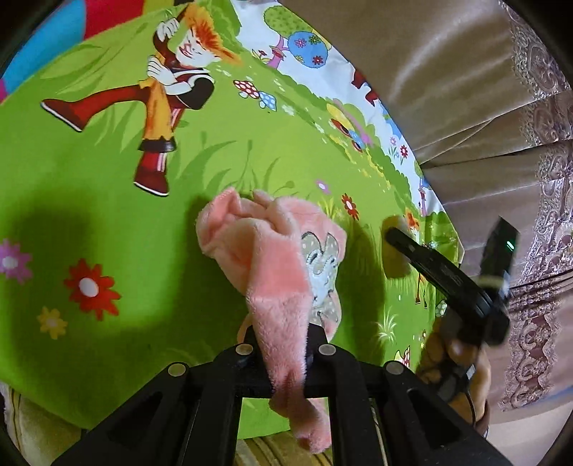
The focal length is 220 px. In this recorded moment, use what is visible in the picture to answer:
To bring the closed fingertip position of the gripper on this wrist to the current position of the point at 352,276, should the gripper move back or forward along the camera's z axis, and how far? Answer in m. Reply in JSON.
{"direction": "forward", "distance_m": 0.120}

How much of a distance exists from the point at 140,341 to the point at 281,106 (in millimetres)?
288

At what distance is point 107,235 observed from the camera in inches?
3.86

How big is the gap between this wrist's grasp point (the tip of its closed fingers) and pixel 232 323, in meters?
0.039

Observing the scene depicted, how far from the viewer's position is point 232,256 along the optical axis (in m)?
0.107

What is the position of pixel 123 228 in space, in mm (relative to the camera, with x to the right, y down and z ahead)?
(-95, -11, 106)

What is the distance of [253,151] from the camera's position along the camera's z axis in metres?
0.191

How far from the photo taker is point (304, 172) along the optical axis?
0.769 ft

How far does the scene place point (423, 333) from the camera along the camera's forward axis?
42.5cm

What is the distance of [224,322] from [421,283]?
19.91 inches

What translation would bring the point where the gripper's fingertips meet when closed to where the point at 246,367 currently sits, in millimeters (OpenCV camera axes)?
(-13, 10, -57)

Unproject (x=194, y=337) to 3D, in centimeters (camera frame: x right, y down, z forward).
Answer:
(-5.5, 5.6, 12.3)

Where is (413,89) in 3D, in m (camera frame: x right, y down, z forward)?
(0.311, -0.373, 0.350)

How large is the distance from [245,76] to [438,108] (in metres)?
0.476

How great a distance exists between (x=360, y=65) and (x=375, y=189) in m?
0.306

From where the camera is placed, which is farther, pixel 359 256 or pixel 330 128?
pixel 330 128

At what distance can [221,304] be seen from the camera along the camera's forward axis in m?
0.141

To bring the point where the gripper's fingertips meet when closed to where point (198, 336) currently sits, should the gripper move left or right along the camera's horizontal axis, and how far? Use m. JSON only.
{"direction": "left", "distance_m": 0.053}

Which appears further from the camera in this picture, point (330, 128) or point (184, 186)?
point (330, 128)

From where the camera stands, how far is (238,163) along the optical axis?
0.579ft

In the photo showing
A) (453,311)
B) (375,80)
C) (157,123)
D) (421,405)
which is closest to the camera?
(421,405)

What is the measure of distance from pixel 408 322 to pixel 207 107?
0.456 metres

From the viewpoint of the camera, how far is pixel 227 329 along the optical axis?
0.139 metres

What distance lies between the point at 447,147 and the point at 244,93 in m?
0.603

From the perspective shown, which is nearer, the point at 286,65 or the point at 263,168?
the point at 263,168

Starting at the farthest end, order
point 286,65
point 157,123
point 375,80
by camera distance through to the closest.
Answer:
point 375,80, point 286,65, point 157,123

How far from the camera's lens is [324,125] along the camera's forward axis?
1.007 feet
